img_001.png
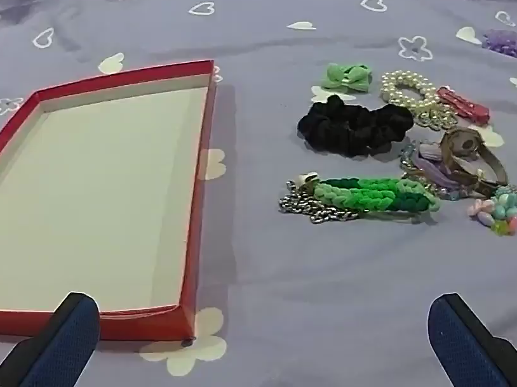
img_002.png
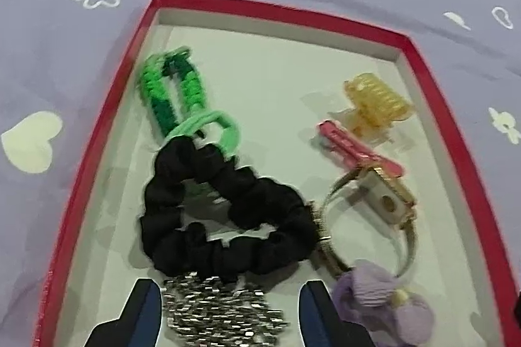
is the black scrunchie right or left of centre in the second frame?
left
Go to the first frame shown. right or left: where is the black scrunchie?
right
